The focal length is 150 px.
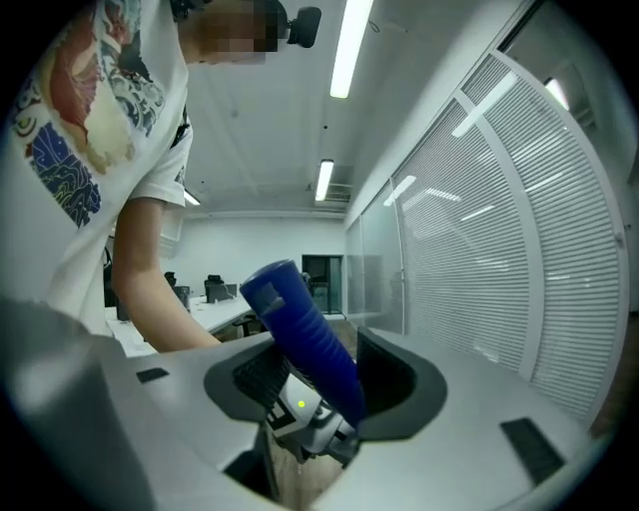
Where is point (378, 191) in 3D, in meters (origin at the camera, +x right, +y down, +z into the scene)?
(0.895, -1.002, 2.206)

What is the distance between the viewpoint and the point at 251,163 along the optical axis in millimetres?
2956

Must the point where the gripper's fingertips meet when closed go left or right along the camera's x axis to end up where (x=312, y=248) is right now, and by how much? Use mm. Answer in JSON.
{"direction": "left", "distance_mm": 297}

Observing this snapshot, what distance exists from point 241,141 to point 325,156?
1786mm

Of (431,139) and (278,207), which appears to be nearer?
(431,139)

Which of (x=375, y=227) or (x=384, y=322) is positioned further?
(x=375, y=227)

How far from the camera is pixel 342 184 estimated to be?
3.802 metres

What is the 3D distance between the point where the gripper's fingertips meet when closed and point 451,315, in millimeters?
1293

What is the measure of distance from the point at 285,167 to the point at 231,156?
1252mm

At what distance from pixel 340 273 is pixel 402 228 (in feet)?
10.010

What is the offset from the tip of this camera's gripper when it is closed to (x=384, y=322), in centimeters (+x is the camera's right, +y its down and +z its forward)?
(83.8, 86.9, 171.3)

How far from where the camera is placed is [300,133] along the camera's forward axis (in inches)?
92.41

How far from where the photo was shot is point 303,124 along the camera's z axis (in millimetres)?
2162

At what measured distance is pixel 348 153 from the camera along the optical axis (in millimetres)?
2849

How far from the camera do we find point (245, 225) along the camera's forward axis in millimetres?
4026

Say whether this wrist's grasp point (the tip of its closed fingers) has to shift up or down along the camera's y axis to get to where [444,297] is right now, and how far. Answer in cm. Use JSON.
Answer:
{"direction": "down", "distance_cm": 29.2}

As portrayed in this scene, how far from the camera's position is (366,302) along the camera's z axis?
2511mm

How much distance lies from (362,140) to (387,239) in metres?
2.126

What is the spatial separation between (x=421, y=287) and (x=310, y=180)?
3.512 meters

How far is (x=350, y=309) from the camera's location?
3367mm

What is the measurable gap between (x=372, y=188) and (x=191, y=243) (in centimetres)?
510.2

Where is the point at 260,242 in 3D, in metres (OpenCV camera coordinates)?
(-1.772, -0.338, 4.058)

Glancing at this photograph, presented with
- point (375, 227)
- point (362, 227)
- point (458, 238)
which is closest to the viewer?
point (458, 238)

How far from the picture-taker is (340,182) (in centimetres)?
375.9

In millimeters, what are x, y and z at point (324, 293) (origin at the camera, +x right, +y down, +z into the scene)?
(70, 1204, 4419)

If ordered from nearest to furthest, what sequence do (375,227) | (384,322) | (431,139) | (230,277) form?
(431,139) < (384,322) < (375,227) < (230,277)

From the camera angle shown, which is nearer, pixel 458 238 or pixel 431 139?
pixel 458 238
